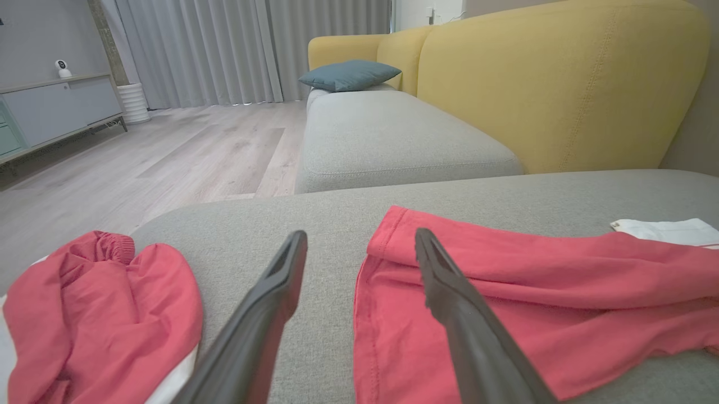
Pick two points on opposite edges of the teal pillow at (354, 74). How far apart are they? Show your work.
Actual size ≈ 63.5 cm
Opposite edges: (301, 82), (399, 69)
Size in pixels = √((399 - 301)² + (82 - 69)²) = 99 px
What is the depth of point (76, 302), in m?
0.221
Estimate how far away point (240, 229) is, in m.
0.361
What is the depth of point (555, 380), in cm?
17.6
